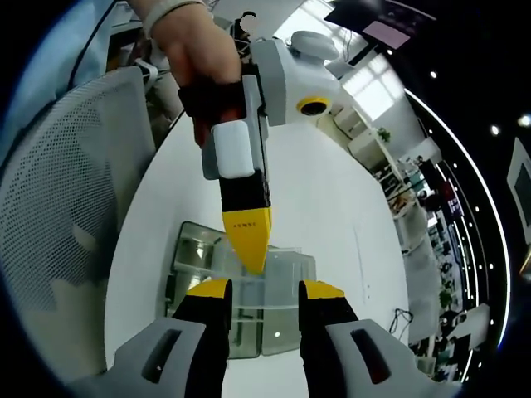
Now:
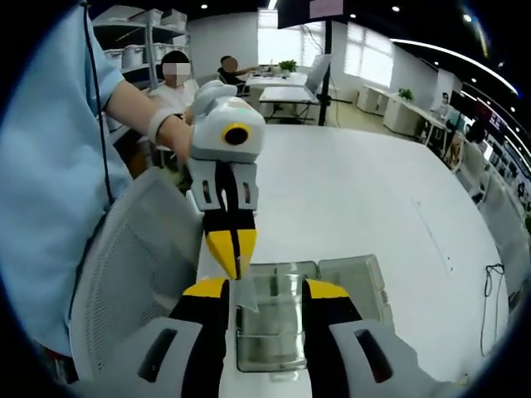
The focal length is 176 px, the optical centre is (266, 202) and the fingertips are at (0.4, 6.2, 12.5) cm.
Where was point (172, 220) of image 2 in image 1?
[122, 140]
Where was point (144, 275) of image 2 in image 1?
[68, 198]
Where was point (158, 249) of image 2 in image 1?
[92, 168]
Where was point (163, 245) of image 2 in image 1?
[99, 164]
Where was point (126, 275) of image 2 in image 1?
[46, 192]
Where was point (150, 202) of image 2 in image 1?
[108, 106]
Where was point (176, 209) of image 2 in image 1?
[133, 128]
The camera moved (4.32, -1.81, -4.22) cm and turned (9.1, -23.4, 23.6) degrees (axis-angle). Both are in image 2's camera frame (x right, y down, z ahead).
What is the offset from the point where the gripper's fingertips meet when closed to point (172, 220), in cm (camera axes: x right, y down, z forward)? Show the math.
In image 1: (122, 140)
Lens distortion: too large to triangulate
Depth by eye: about 28.9 cm
Right of the camera: about -17.0 cm
Down from the camera: about 3.4 cm
Offset = (right, down, depth) - fingertips = (-17.0, 3.4, 28.9) - (0.4, 6.2, 12.5) = (-17.4, -2.8, 16.4) cm
Would closing now pinch that exact spot? no
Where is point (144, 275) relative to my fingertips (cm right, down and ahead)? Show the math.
In image 1: (68, 198)
Lens distortion: too large to triangulate
Depth by eye: about 22.4 cm
Right of the camera: about -20.3 cm
Down from the camera: about 12.2 cm
Offset = (right, down, depth) - fingertips = (-20.3, 12.2, 22.4) - (0.4, 6.2, 12.5) = (-20.7, 6.0, 9.9) cm
Would closing now pinch that exact spot? no
